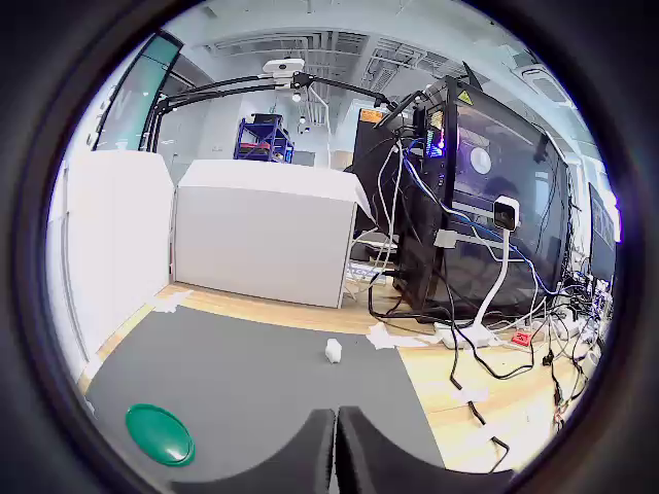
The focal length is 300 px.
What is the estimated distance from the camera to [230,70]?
3.268 meters

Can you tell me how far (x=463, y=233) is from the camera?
481mm

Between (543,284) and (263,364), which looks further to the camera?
(543,284)

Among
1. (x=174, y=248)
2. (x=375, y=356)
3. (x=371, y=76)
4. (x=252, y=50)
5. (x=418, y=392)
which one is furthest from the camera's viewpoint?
(x=371, y=76)

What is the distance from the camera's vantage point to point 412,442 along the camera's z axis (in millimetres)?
207

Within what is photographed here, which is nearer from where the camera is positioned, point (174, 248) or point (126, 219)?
point (126, 219)

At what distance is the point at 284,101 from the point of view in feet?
14.231

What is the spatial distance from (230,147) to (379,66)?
2513mm

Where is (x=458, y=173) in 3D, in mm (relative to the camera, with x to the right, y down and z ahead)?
(221, -144, 447)

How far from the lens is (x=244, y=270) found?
51.2cm

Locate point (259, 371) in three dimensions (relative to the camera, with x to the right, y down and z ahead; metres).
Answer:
(-0.086, 0.137, 0.310)

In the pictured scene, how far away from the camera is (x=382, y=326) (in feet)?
1.571

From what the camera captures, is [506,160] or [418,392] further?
[506,160]

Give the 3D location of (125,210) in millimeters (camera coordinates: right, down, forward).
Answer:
(-305, -66, 300)

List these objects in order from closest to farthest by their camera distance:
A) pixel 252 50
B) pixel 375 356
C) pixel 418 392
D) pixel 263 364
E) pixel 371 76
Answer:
pixel 418 392 < pixel 263 364 < pixel 375 356 < pixel 252 50 < pixel 371 76

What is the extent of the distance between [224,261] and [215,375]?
0.876 ft

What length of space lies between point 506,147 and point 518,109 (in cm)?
357.8

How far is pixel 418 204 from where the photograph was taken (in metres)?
0.566

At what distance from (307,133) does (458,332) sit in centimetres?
471.9

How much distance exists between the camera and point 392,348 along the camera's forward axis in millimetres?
408

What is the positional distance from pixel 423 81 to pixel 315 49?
1.523 metres

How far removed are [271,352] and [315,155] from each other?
4.546 meters

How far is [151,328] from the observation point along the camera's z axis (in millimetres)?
325
